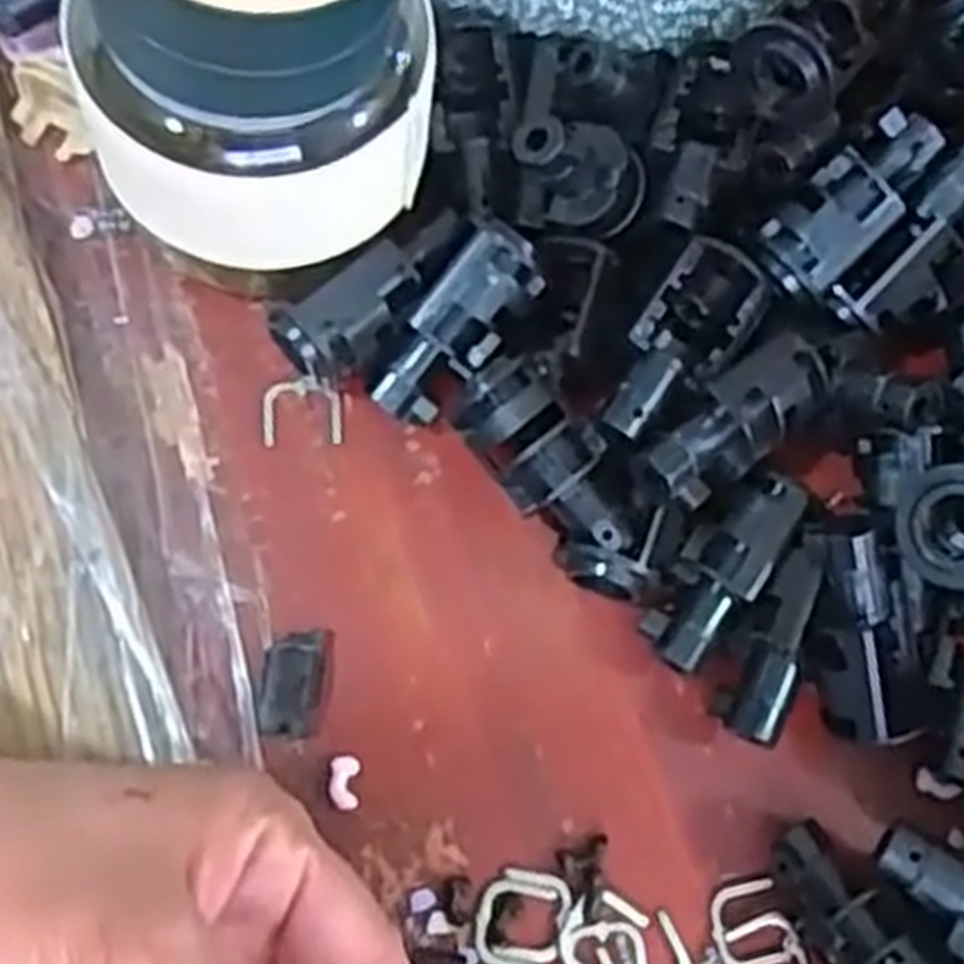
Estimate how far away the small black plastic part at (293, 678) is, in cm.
29.8
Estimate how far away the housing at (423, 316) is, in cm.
31.3
